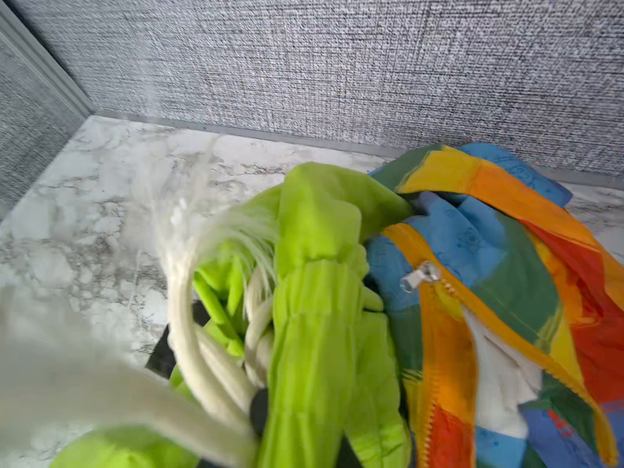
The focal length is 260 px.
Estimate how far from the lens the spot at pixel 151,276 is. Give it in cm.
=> About 40.2 cm.
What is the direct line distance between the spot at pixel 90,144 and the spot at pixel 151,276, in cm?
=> About 40.3 cm.
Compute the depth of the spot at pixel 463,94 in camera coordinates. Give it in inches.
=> About 15.0 in.
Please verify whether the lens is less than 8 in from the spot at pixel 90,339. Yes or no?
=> No.
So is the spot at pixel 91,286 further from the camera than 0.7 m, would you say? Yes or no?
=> No.
